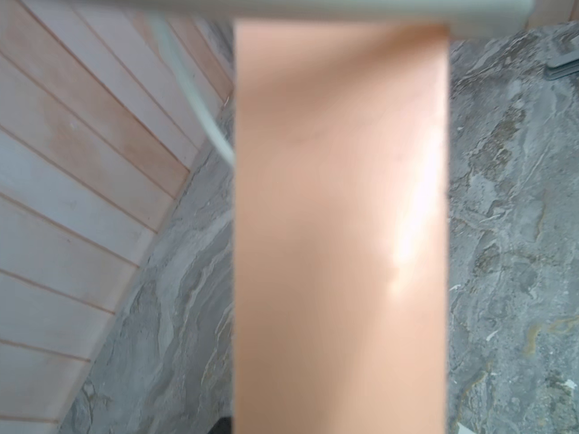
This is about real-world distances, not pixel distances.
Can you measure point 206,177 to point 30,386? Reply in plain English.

The distance of point 206,177 from point 30,386 is about 354 mm.

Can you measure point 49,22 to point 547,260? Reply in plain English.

The distance of point 49,22 from point 547,260 is about 659 mm.

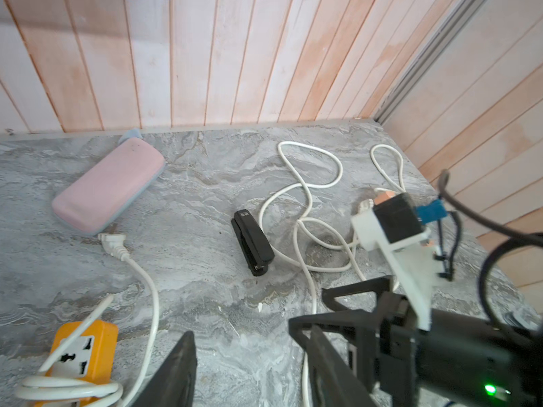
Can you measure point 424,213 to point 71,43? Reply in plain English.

The distance of point 424,213 from point 71,43 is about 467 mm.

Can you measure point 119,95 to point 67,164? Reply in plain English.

The distance of point 119,95 from point 67,164 is about 140 mm.

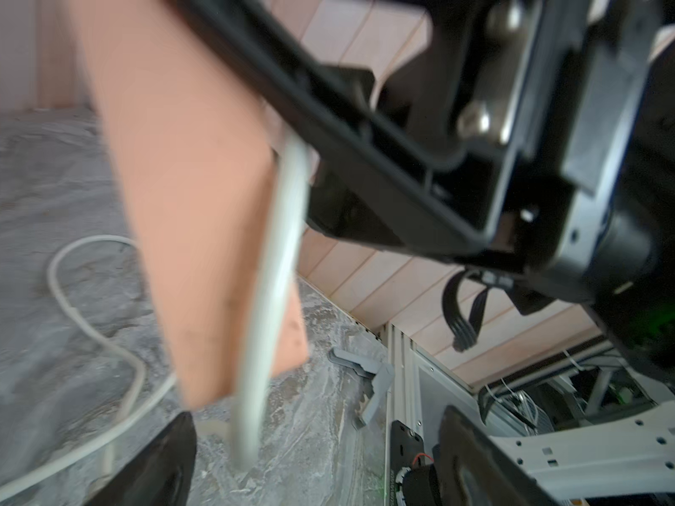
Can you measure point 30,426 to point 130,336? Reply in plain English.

The distance of point 30,426 from point 130,336 is about 104 mm.

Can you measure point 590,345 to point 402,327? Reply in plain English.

The distance of point 590,345 from point 402,327 is about 360 mm.

